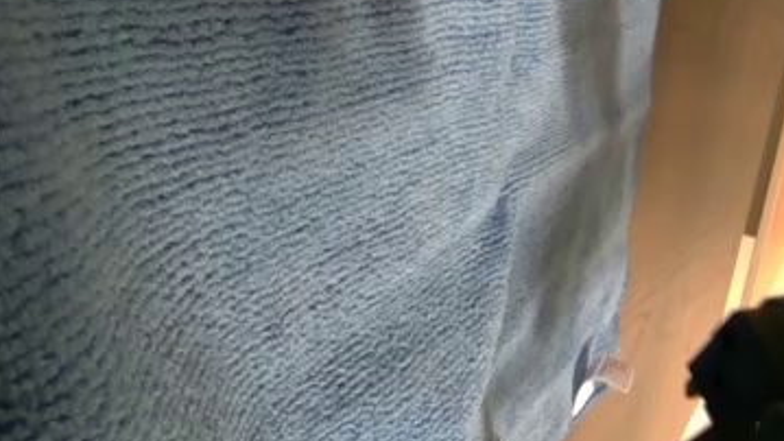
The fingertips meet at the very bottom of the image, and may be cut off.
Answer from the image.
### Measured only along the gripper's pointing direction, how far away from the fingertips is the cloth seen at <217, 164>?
It's 2.5 cm.

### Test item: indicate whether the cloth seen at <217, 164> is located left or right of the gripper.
Pretty sure it's left.

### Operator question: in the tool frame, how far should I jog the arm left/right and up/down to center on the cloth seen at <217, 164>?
You'd move 2.9 cm left and 2.9 cm up.

